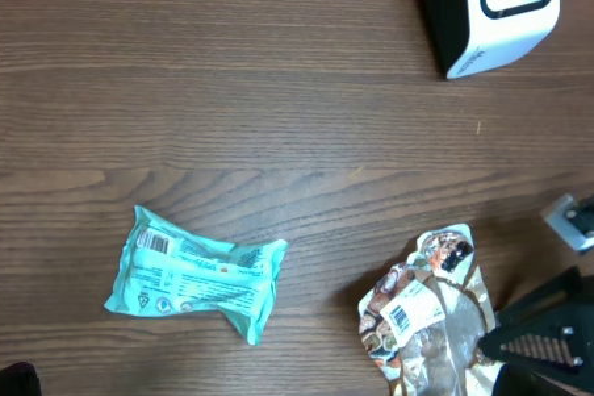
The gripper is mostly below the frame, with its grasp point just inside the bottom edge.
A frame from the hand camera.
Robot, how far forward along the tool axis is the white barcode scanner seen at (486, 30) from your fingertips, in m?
0.316 m

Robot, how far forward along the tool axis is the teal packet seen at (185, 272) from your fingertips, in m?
0.206 m

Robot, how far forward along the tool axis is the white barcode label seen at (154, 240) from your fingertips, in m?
0.219 m

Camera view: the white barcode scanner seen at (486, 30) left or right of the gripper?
right

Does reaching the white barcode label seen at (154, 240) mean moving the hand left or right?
left

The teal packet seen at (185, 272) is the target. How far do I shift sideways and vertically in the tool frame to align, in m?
left 0.055 m and down 0.093 m

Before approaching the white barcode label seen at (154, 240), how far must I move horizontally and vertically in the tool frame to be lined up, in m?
left 0.080 m and down 0.073 m

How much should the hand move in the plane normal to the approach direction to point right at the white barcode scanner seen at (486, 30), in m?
right 0.186 m and up 0.071 m

